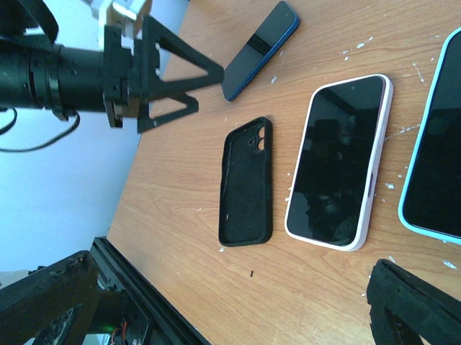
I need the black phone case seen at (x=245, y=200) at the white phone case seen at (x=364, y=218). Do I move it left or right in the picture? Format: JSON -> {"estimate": "right"}
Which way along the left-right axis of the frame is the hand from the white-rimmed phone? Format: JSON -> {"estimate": "left"}
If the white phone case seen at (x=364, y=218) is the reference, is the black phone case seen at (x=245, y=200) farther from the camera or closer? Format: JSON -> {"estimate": "farther"}
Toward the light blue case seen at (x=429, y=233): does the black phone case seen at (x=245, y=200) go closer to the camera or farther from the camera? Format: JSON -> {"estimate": "closer"}
